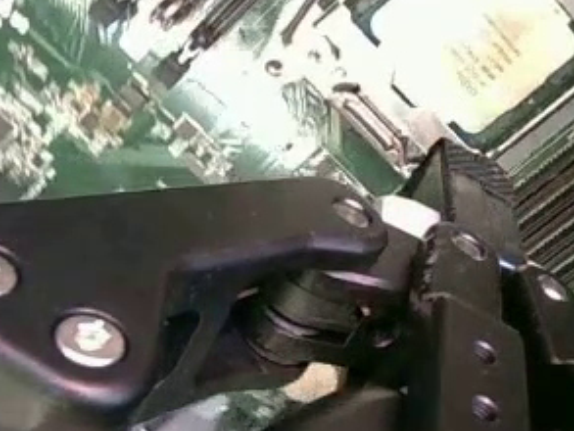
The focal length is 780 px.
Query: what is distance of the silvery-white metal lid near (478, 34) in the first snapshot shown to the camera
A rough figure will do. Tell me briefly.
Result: Roughly 20 centimetres.
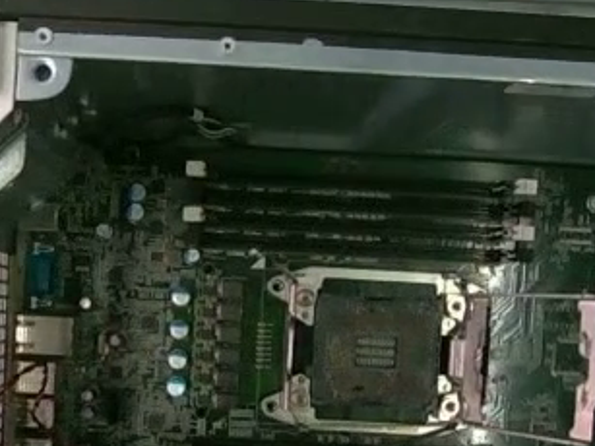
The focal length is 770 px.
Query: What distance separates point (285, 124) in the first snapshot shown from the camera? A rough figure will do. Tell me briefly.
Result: It's roughly 23 centimetres from the lens.
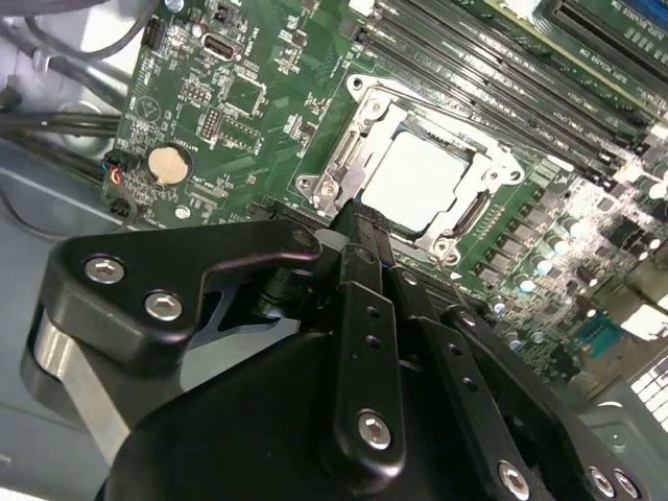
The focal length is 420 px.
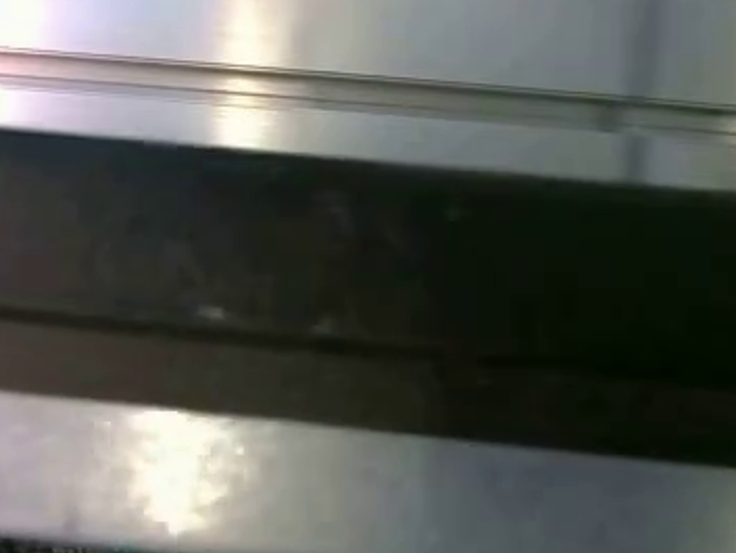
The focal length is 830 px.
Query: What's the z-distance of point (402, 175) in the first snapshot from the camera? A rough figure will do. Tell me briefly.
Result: Somewhere near 22 centimetres.
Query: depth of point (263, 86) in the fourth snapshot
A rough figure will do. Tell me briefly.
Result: I'd estimate 22 centimetres.
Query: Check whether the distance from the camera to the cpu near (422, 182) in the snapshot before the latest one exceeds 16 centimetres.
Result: Yep
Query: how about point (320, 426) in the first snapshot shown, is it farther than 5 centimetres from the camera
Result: Yep
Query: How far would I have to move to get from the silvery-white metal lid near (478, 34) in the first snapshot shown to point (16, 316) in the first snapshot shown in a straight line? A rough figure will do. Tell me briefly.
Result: Around 16 centimetres.
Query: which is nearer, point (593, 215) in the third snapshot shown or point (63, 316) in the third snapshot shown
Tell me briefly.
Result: Point (63, 316) in the third snapshot shown is closer.
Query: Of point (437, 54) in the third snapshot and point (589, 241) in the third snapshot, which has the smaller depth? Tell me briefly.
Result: Pretty sure it's point (437, 54) in the third snapshot.
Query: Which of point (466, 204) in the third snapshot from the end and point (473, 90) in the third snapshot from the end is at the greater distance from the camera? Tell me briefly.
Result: Point (466, 204) in the third snapshot from the end is the more distant one.
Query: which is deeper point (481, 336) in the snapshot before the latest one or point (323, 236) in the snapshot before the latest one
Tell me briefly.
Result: That's point (323, 236) in the snapshot before the latest one.
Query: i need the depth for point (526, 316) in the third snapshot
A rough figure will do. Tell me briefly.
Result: I'd estimate 26 centimetres.
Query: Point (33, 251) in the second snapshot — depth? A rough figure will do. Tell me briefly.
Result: About 34 centimetres from the camera.
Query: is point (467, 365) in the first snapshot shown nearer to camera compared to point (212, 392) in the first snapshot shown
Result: Yep
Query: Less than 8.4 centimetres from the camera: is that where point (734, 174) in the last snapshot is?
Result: Nope
